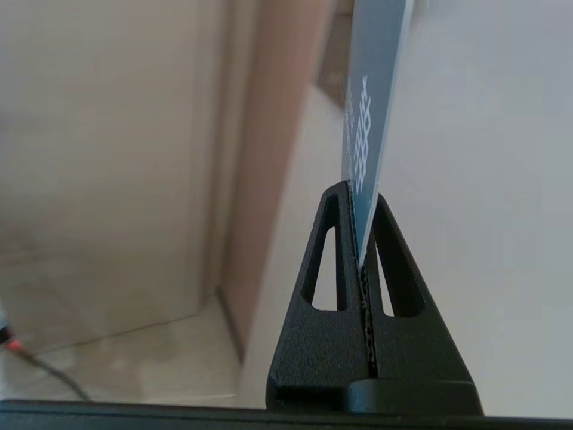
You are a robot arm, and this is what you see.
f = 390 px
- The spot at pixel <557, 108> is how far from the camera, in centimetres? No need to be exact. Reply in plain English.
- From the viewpoint of this photo, the spot at pixel <557, 108> is 21cm away.
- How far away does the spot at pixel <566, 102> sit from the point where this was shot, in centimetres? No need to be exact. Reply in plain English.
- Relative to the camera, the spot at pixel <566, 102> sits at a depth of 20cm.
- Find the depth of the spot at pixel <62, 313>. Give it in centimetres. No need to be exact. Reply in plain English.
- The camera sees the spot at pixel <62, 313> at a depth of 92cm.
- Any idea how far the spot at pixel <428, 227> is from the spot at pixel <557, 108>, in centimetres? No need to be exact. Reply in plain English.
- The Euclidean distance from the spot at pixel <428, 227> to the spot at pixel <557, 108> measures 13cm.
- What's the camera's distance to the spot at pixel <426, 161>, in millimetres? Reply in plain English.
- The spot at pixel <426, 161> sits 305mm from the camera.
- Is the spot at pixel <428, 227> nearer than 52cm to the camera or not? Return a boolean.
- true
